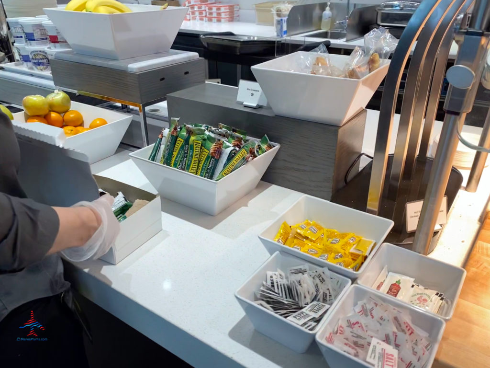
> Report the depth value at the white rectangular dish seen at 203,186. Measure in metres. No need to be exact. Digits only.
1.3
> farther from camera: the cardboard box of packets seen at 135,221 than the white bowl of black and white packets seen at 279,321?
yes
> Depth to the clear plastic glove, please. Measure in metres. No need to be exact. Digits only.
1.1
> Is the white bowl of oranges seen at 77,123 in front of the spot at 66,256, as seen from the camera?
no
